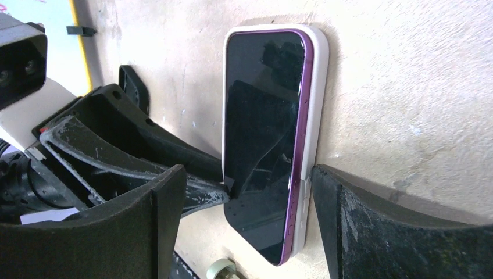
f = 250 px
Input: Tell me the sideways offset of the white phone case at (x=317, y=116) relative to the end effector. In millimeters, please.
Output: 36 mm to the right, approximately.
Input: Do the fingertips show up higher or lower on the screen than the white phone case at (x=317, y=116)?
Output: In the 2D image, the fingertips appear lower than the white phone case at (x=317, y=116).
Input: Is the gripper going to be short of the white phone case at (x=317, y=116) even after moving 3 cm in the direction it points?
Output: Nope.
